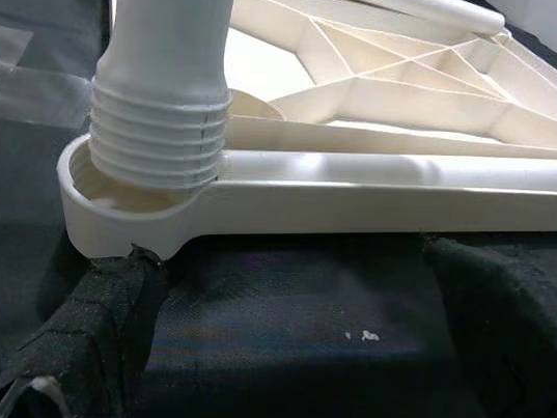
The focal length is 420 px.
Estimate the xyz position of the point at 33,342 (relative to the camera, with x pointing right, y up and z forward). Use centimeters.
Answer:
(-3.7, -2.0, 6.2)

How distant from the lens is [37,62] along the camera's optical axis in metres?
0.233

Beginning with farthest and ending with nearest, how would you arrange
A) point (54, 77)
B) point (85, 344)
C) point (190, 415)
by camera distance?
point (54, 77)
point (190, 415)
point (85, 344)

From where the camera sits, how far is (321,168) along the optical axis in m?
0.176

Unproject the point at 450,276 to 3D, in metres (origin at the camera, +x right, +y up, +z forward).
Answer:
(0.038, -0.015, 0.095)

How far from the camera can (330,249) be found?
0.192m

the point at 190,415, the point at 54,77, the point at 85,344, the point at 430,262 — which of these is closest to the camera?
the point at 85,344

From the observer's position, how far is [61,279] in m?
0.140

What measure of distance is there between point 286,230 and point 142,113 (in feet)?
0.276

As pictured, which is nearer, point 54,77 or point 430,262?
point 430,262

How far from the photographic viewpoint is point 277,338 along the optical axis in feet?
0.501

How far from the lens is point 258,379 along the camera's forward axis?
0.144m

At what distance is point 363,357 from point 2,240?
0.137 meters

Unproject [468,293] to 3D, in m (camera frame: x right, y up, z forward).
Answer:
(0.039, -0.017, 0.087)

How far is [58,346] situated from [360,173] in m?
0.143

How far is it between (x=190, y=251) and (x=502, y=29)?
43.7 centimetres

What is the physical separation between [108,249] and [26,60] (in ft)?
0.499

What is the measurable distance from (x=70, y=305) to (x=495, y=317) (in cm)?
7.6

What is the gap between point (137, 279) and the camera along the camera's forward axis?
81mm

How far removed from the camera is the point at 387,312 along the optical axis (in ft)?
0.582

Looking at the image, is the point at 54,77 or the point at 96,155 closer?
the point at 96,155

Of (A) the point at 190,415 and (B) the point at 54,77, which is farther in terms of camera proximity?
(B) the point at 54,77

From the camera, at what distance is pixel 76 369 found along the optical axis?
5.9 centimetres
